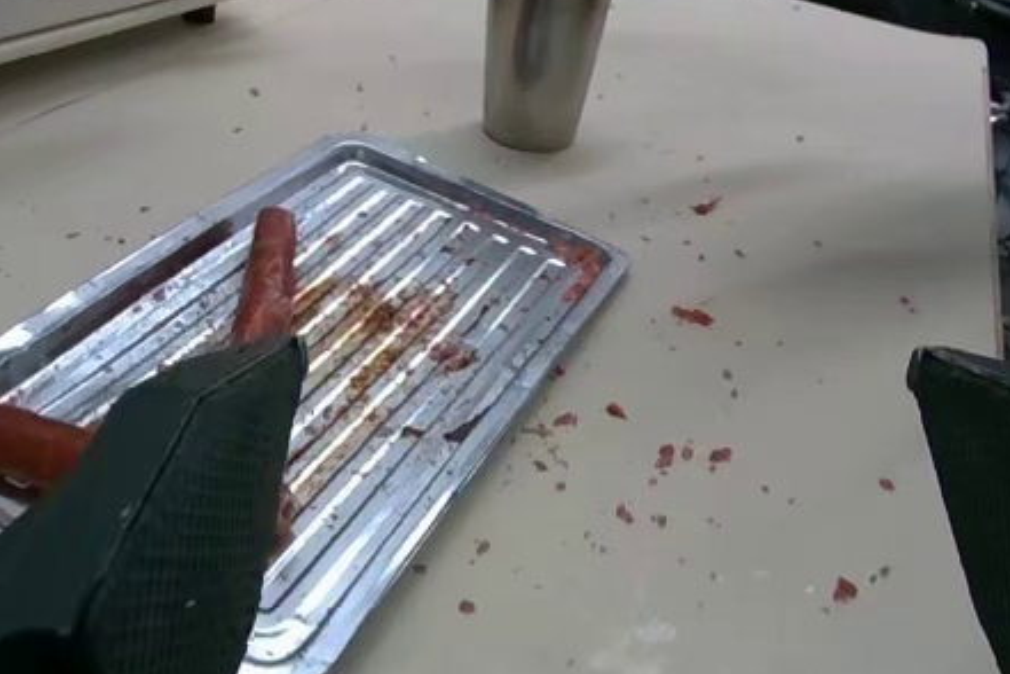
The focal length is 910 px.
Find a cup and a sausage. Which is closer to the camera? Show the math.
Cup: pixel (543, 5), depth: about 39.6 cm
Sausage: pixel (1, 439), depth: about 22.1 cm
Compare the depths: 22.1 < 39.6
Closer to the camera: sausage
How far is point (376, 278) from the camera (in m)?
0.33
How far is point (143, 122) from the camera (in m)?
0.40
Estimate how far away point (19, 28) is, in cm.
37.3
